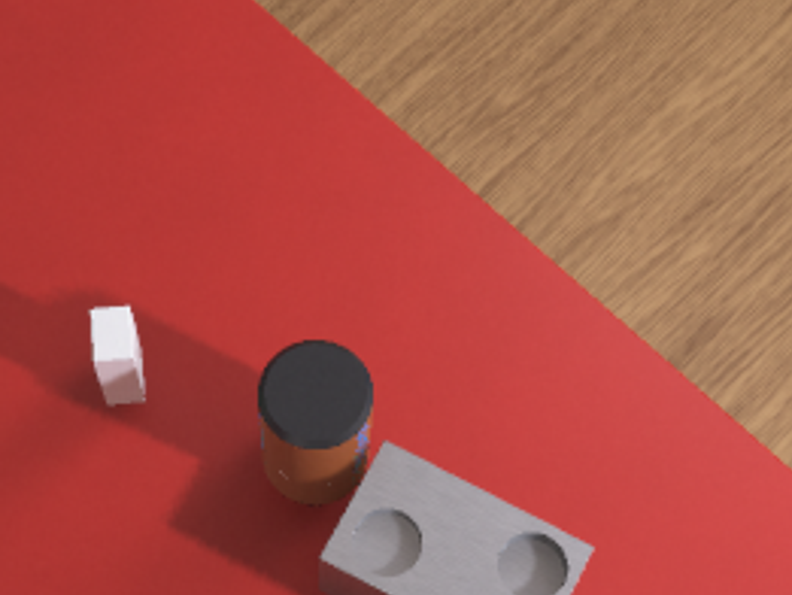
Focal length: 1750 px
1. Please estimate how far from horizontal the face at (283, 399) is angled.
1 deg
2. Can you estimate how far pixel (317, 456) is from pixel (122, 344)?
141 millimeters
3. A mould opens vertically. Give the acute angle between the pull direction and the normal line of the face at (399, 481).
0 deg
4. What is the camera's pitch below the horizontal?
67 deg
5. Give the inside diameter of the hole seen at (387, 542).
40 millimeters
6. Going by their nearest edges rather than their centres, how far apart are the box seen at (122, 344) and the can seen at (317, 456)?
81 millimeters
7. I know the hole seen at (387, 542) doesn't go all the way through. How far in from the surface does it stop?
11 millimeters
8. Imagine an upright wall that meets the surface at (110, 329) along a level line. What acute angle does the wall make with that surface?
90 deg
